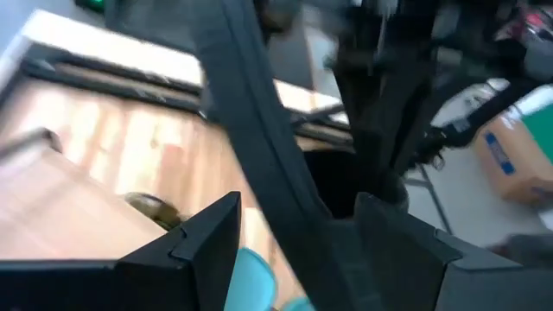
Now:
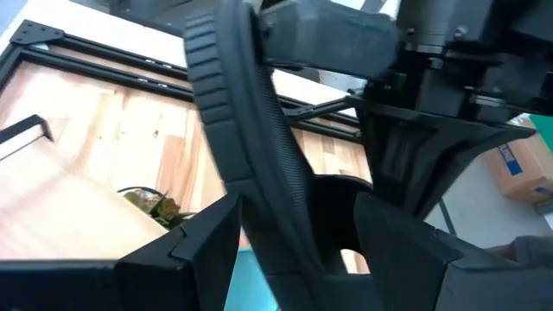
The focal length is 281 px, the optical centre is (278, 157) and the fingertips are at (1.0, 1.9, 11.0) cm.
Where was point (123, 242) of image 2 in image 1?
[125, 243]
